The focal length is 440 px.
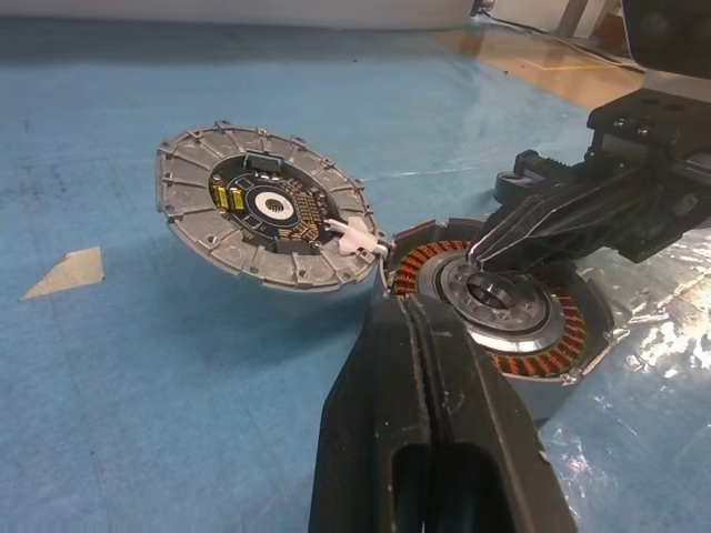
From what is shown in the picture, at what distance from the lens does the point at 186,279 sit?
20.0 cm

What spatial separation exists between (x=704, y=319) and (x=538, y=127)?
28.3cm

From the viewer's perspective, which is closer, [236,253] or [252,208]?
[236,253]

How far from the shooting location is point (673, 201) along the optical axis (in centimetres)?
15.8

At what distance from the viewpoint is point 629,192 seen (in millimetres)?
157

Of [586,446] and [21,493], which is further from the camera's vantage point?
[586,446]

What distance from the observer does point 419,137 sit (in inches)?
15.00

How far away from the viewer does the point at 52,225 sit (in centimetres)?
21.7

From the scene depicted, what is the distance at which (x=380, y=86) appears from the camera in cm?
48.3

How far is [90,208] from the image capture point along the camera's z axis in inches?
9.17

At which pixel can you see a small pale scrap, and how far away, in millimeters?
[66,273], 192 millimeters

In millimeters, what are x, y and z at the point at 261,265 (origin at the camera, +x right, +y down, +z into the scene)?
(-33, -1, 153)

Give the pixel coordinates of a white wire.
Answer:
[353,234]

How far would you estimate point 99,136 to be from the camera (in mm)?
296

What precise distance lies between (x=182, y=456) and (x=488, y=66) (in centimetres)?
67.1

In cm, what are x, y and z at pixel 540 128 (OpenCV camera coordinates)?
(19.4, -14.8, 45.8)

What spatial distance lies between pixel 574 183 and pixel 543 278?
4.1cm

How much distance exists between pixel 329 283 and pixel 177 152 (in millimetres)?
79

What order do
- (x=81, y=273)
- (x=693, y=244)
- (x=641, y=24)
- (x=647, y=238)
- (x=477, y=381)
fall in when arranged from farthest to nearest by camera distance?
1. (x=693, y=244)
2. (x=81, y=273)
3. (x=647, y=238)
4. (x=641, y=24)
5. (x=477, y=381)
